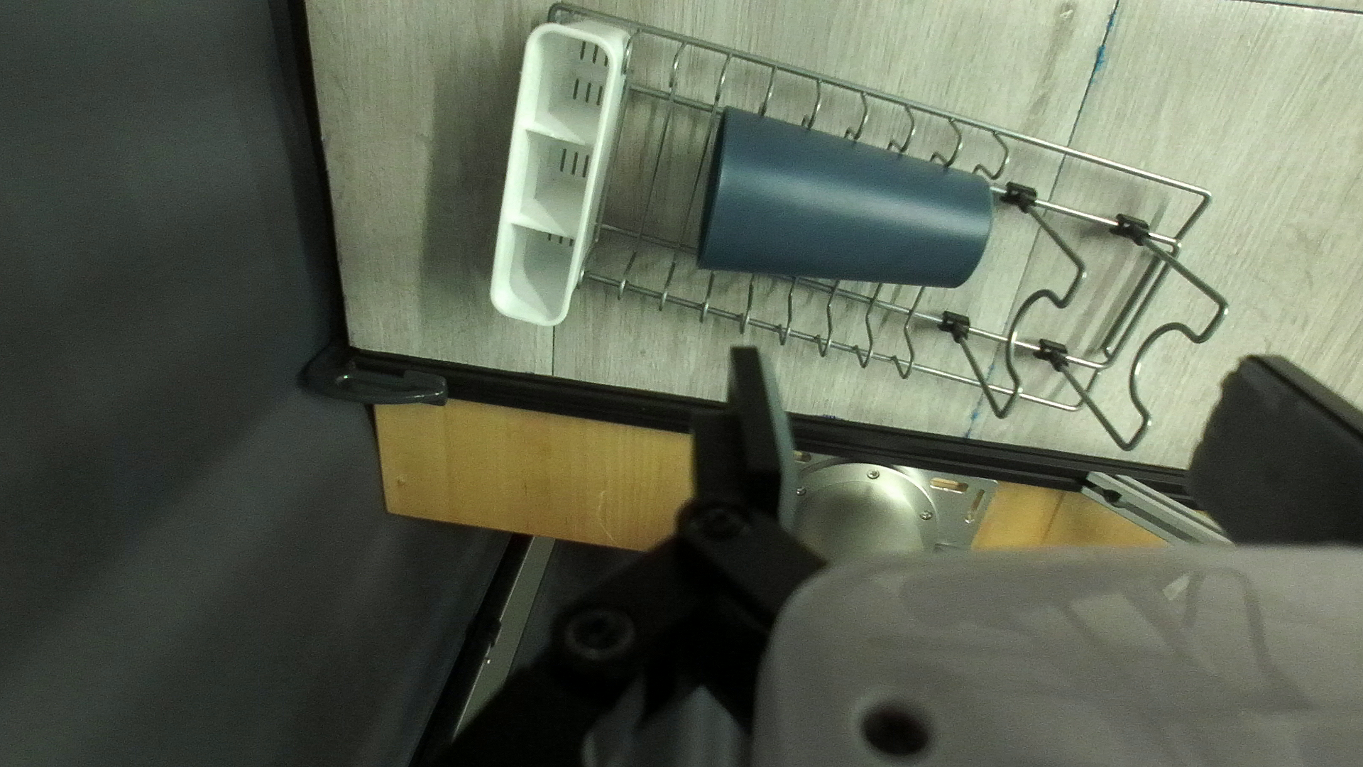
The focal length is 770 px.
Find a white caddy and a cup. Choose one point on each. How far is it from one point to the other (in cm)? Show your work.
White caddy: at (605, 141), depth ≈ 40.6 cm
Cup: at (853, 205), depth ≈ 39.9 cm
Gap across the image ≈ 13.5 cm
Depth gap = 40.6 - 39.9 = 0.7 cm
Distance = √(gap across the image² + depth gap²) = √(13.5² + 0.7²) = 13.5 cm
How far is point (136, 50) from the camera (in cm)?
39.4
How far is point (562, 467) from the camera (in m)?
0.611
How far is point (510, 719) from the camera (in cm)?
8.8
